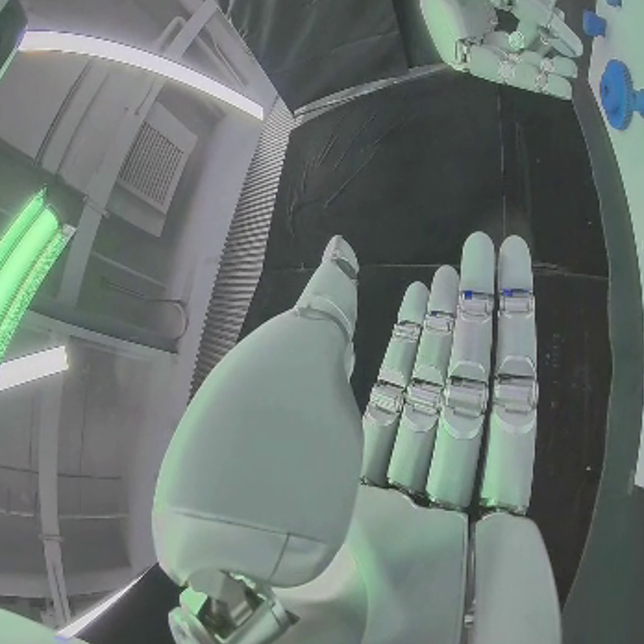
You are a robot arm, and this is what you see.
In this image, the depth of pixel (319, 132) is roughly 48.3 in.
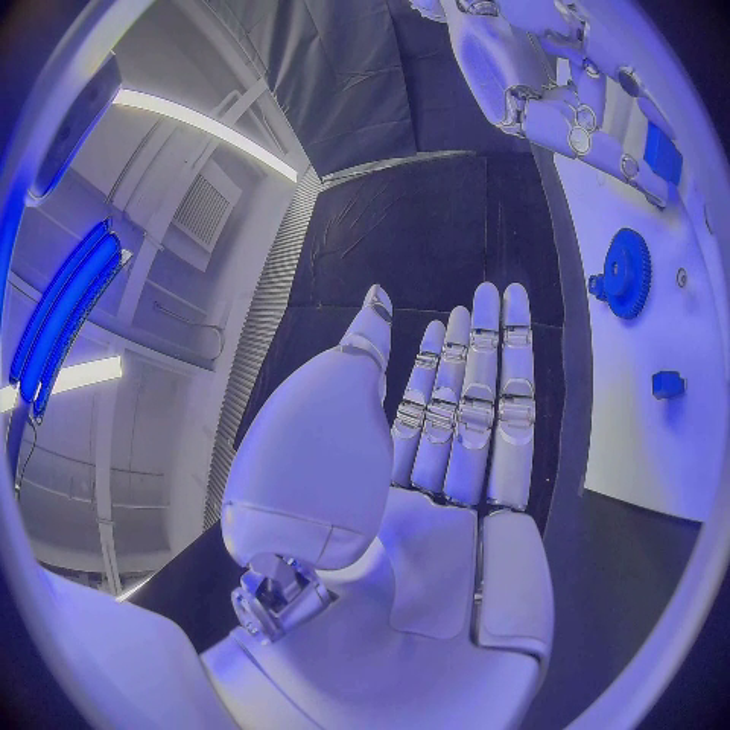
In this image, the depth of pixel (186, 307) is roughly 63.1 in.
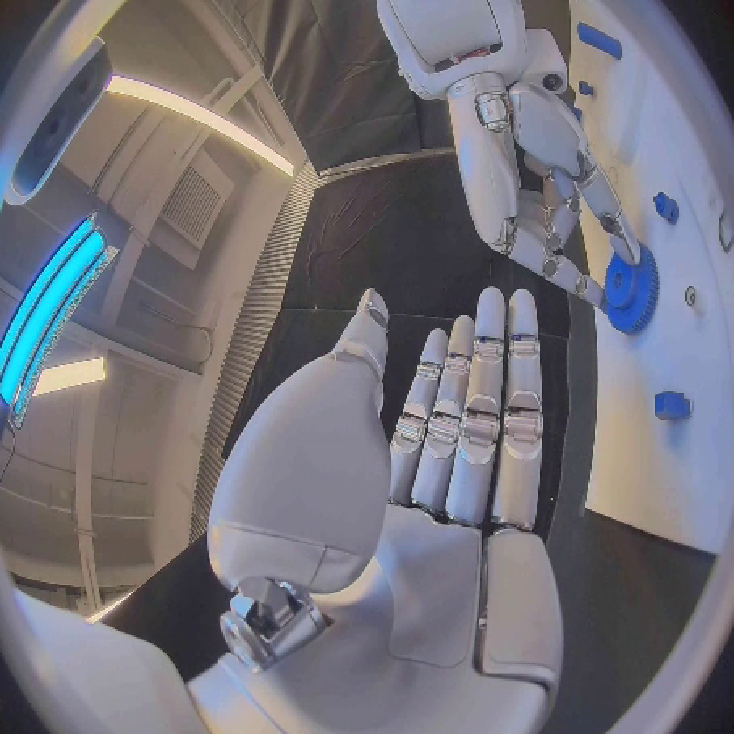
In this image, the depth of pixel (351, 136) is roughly 40.3 in.
